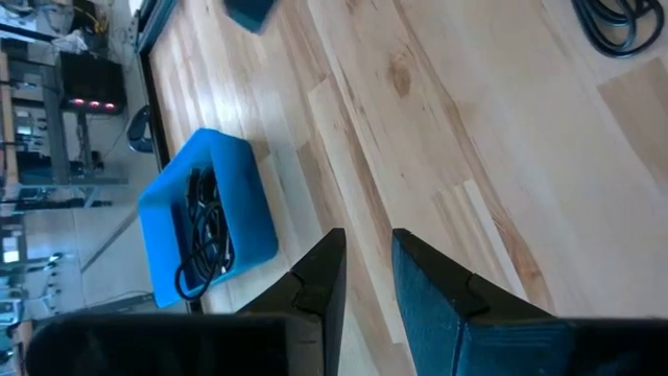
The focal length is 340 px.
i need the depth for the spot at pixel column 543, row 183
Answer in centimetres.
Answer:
23.5 centimetres
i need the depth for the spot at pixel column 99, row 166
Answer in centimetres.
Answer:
351.5 centimetres
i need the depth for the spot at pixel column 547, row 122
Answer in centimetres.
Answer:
23.3 centimetres
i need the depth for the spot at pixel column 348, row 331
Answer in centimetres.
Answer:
35.8 centimetres
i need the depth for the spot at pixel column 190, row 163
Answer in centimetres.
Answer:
48.9 centimetres
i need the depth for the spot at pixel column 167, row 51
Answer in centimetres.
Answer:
64.2 centimetres
